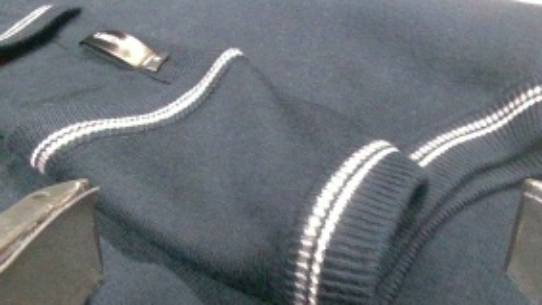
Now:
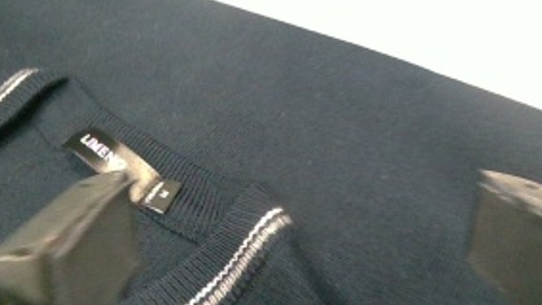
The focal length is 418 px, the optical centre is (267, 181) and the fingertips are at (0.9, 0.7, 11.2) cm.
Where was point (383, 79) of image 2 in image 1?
out of view
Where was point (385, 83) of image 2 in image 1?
out of view
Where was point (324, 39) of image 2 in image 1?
out of view
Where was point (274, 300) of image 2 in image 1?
[235, 95]
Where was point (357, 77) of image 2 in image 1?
out of view
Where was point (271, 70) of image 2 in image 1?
out of view
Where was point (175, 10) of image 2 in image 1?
out of view
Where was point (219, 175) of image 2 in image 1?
[196, 49]
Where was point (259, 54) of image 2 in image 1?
out of view
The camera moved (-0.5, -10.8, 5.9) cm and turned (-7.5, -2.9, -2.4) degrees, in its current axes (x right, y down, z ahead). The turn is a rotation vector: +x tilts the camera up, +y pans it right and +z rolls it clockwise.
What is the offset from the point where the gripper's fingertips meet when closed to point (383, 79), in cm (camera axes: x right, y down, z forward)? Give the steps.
Match in image 1: out of view, so can't triangulate
Depth ≈ 19.6 cm
Right of the camera = (x - centre x) × depth / focal length = (383 - 267) × 19.6 / 418 = 5.4 cm
Down from the camera = (y - centre y) × depth / focal length = (79 - 181) × 19.6 / 418 = -4.8 cm
From the fingertips = (right, down, depth) - fingertips = (5.4, -4.8, 19.6) - (0.9, 0.7, 11.2) = (4.5, -5.5, 8.4) cm
Is that point where the fingertips would close? no
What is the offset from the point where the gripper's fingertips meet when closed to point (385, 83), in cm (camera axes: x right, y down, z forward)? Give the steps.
Match in image 1: out of view, so can't triangulate
Depth ≈ 19.5 cm
Right of the camera = (x - centre x) × depth / focal length = (385 - 267) × 19.5 / 418 = 5.5 cm
Down from the camera = (y - centre y) × depth / focal length = (83 - 181) × 19.5 / 418 = -4.6 cm
From the fingertips = (right, down, depth) - fingertips = (5.5, -4.6, 19.5) - (0.9, 0.7, 11.2) = (4.6, -5.3, 8.3) cm
Is that point where the fingertips would close? no
